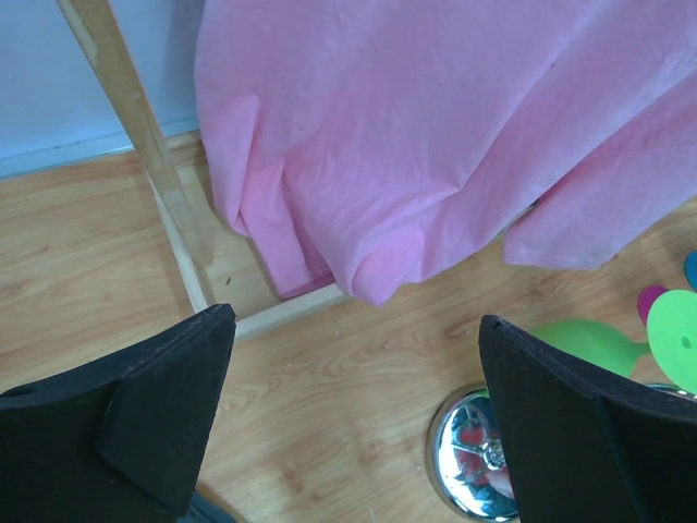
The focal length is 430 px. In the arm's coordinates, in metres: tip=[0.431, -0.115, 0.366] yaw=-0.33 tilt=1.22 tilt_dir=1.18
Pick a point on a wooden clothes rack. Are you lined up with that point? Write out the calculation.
Wooden clothes rack: pixel (90, 19)
Where the gripper would land, going straight down: (302, 386)
Gap right in the picture: about -0.106 m
Gap up in the picture: about 0.109 m
Picture right, in the arm's axes = (cos(yaw), sin(yaw)) = (cos(-0.33), sin(-0.33)) = (0.946, -0.324)
Picture up, in the arm's axes = (-sin(yaw), cos(yaw)) = (0.324, 0.946)
Move = gap right * picture right + gap up * picture up = -0.106 * (0.946, -0.324) + 0.109 * (0.324, 0.946) = (-0.065, 0.137) m
Target = tip + move = (0.431, -0.115) + (-0.065, 0.137) = (0.366, 0.022) m
Length of the move = sqrt((-0.065)^2 + 0.137^2) = 0.152 m
Lined up (within 0.02 m)? 0.152 >= 0.02, so no
